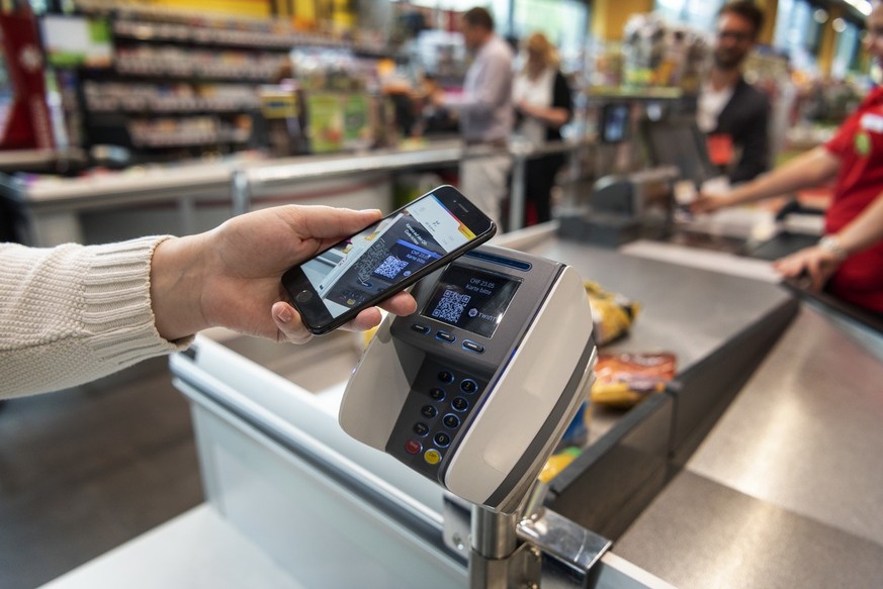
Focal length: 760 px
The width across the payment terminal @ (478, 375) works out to 140mm.
